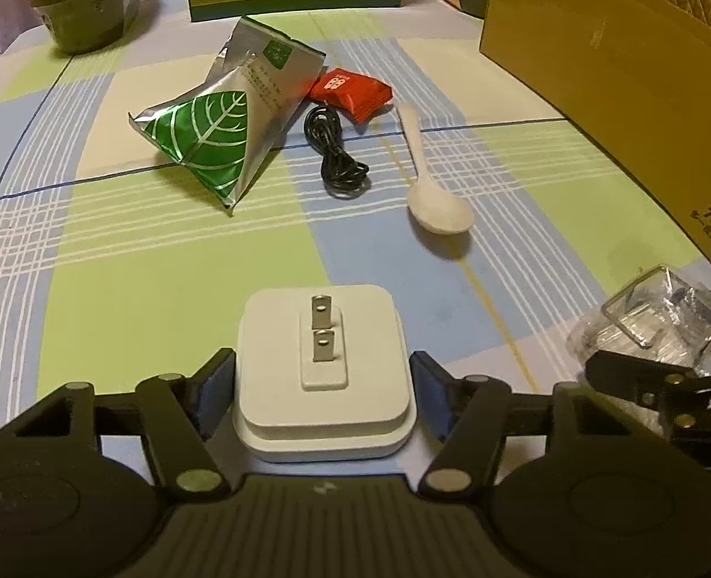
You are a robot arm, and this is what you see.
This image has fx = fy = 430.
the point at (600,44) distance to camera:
25.9 centimeters
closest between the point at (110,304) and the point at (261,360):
the point at (261,360)
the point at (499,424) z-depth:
8.3 centimeters
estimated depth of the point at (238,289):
19.8 centimeters
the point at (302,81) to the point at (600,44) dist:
24.3 centimeters
